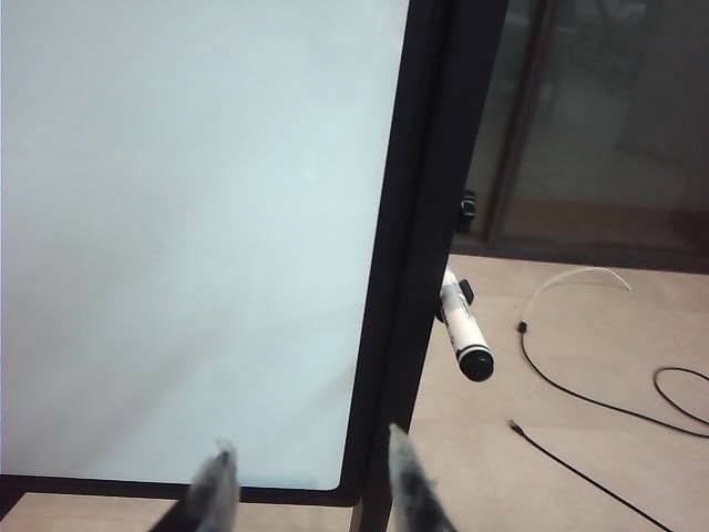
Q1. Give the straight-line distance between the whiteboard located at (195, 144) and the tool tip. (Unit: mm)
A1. 172 millimeters

